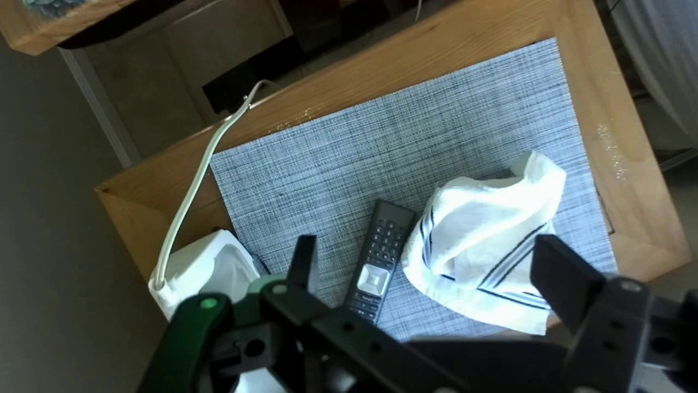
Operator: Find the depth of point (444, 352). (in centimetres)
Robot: 9.1cm.
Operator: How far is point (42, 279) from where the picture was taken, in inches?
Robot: 26.6in.
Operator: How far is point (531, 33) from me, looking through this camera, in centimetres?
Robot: 48.0cm.
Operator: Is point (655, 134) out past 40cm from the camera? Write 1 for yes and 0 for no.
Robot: 1
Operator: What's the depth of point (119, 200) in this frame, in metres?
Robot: 0.512m.
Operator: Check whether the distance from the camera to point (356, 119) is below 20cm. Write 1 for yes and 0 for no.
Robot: 0
